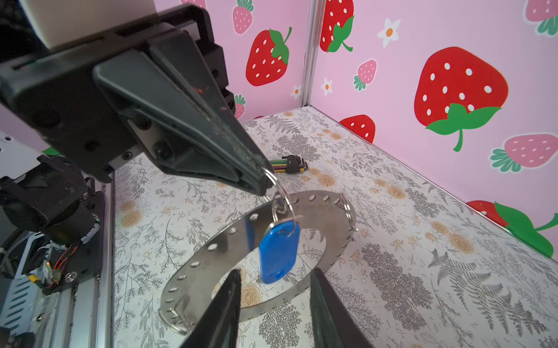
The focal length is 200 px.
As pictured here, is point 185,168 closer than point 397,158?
Yes

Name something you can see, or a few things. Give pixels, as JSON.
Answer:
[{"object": "key", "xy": [279, 253]}, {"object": "keyring", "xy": [211, 250]}]

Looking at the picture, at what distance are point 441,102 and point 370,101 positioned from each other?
195mm

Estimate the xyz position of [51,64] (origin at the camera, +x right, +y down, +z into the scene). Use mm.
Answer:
(-88, -39, 77)

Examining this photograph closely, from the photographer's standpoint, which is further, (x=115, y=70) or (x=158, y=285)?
(x=158, y=285)

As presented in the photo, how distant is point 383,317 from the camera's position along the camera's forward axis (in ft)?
0.977

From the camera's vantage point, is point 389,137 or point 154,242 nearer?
point 154,242

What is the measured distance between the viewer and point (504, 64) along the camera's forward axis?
383 millimetres

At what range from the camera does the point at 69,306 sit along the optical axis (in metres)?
0.293

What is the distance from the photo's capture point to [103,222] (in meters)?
0.400

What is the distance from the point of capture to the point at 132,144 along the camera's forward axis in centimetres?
11.4

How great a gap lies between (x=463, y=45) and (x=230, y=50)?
1.975 ft

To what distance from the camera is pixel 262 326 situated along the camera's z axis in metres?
0.286

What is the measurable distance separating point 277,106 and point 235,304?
2.693 ft

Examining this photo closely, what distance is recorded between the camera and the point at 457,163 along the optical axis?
48.9 cm

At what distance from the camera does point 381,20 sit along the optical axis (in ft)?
1.791

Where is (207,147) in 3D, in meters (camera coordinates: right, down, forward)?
(-0.030, -0.009, 0.087)

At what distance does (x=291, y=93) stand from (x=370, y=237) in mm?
639
